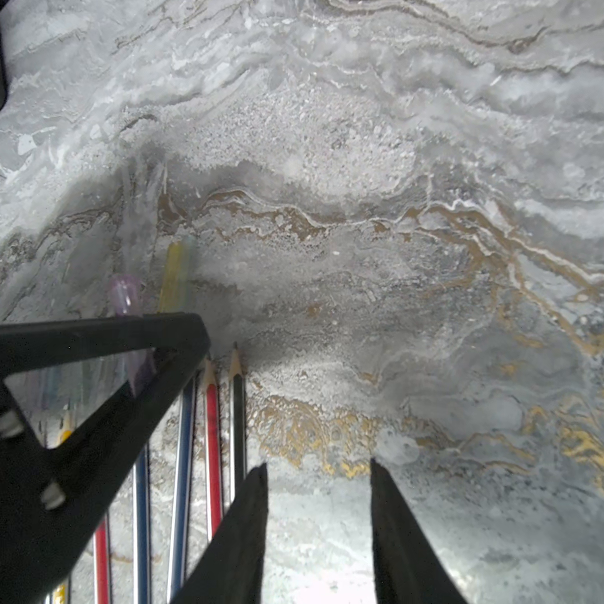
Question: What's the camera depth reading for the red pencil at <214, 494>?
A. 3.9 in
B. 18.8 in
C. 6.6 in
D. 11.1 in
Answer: C

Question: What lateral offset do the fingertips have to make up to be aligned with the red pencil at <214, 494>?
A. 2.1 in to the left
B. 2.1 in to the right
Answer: A

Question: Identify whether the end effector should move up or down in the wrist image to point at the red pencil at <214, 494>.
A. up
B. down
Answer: B

